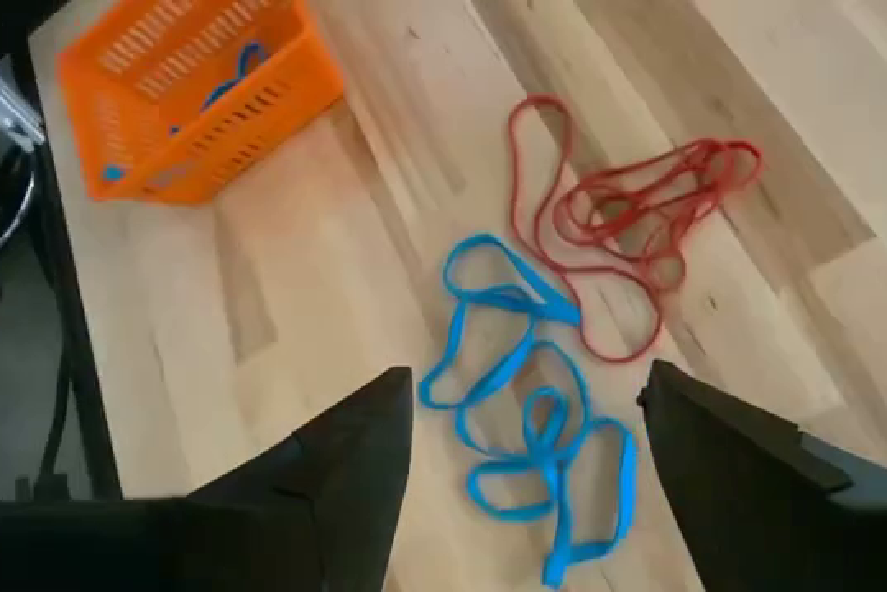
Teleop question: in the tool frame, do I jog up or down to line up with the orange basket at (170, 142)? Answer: Move the gripper up.
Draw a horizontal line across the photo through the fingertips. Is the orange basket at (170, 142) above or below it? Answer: The orange basket at (170, 142) appears above the fingertips in the photo.
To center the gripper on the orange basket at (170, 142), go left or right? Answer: From what I can see, left.
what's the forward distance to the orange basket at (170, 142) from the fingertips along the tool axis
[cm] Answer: Roughly 18.8 cm ahead of the tips.
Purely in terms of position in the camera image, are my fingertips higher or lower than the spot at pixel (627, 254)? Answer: The fingertips are lower in the camera image.
